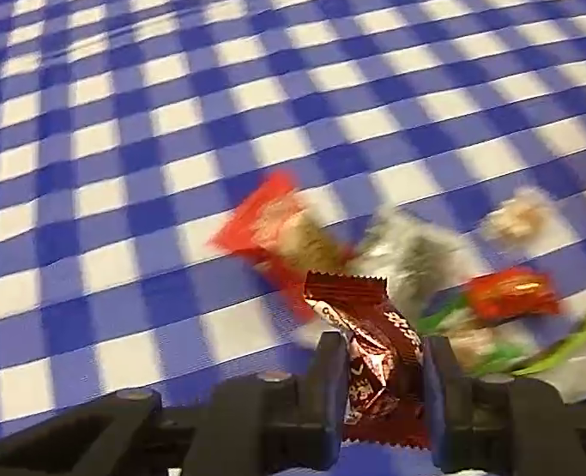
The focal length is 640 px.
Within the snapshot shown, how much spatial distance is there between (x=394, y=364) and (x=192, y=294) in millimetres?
183

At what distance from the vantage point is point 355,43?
44.7 cm

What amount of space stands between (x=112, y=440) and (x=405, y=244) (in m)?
0.233

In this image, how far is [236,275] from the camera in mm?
323

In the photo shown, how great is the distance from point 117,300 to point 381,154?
171 millimetres

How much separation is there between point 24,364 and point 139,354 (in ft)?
0.202

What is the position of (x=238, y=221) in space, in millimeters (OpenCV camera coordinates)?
(-25, -7, 292)

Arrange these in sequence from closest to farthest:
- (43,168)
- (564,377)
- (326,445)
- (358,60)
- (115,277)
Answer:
(326,445), (564,377), (115,277), (43,168), (358,60)

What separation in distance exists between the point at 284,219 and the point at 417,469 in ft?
0.410

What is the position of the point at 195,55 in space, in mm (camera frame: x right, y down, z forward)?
(-74, -131, 450)

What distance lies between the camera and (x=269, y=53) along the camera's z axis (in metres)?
0.443

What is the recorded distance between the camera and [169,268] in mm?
328

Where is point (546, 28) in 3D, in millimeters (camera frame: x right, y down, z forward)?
(195, -163, 450)

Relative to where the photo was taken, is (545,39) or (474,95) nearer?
(474,95)

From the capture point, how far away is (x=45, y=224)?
0.353m

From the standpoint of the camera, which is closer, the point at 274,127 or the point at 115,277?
the point at 115,277

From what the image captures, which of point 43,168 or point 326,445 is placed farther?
point 43,168

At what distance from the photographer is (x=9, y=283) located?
32.7 cm

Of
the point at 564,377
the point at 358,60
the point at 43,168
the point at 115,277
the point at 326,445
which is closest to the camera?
the point at 326,445

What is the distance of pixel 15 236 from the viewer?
349 millimetres

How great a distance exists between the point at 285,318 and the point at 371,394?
159 millimetres

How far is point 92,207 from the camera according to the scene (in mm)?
359

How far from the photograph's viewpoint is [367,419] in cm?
14.6
